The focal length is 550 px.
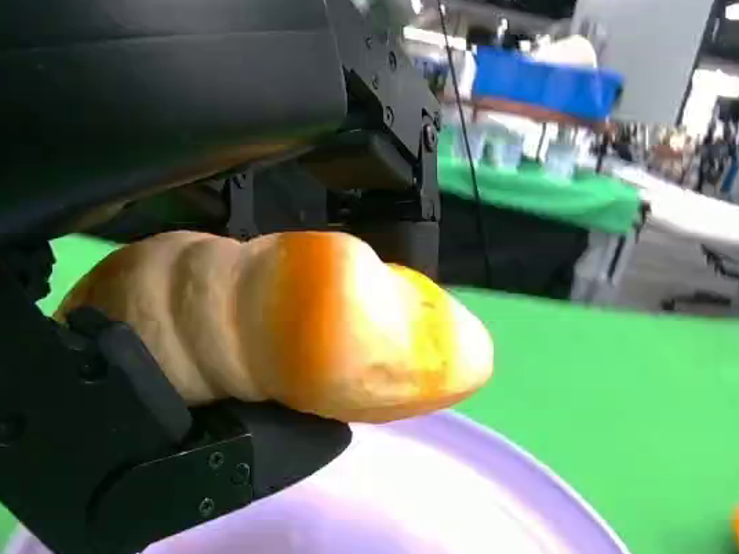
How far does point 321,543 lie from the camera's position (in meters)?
0.191

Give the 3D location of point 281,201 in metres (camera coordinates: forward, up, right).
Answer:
(0.803, 0.112, -0.129)

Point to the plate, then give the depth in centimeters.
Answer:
(461, 527), 20.8 centimeters

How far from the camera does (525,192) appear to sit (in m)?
0.828

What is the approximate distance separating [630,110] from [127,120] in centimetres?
127.6

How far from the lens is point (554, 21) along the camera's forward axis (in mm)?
4585

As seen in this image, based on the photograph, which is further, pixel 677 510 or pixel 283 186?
pixel 283 186

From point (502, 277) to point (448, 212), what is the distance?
0.140 metres

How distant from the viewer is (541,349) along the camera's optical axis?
41.0 centimetres

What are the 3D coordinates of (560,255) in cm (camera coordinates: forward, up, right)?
(87.0, 3.4, 30.3)

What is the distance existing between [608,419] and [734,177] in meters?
4.838

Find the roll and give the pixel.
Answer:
[297, 323]

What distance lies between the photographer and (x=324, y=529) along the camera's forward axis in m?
0.197

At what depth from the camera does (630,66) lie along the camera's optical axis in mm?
1173

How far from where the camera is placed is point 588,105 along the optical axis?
0.885 m

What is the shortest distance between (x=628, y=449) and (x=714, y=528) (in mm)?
57

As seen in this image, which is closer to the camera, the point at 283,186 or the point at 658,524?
the point at 658,524

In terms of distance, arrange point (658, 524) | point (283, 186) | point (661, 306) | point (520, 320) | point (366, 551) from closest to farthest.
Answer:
point (366, 551) → point (658, 524) → point (520, 320) → point (283, 186) → point (661, 306)

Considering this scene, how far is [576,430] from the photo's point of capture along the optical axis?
1.002 feet
